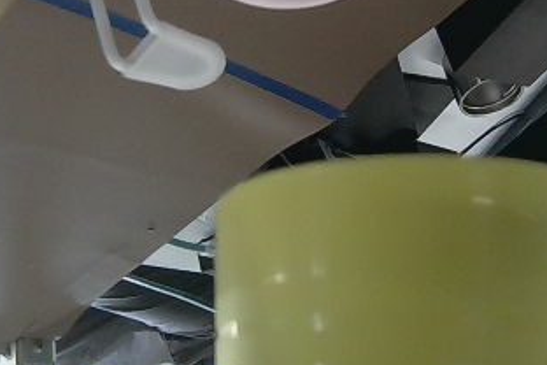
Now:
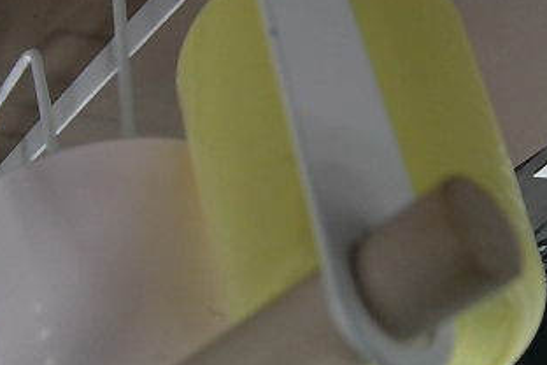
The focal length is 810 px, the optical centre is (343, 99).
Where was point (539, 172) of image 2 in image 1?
out of view
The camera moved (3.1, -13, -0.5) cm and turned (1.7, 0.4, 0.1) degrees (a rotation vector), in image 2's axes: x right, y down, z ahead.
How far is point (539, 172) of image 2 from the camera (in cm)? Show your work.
Match in image 1: out of view, so can't triangulate
Depth by eye: about 54.3 cm
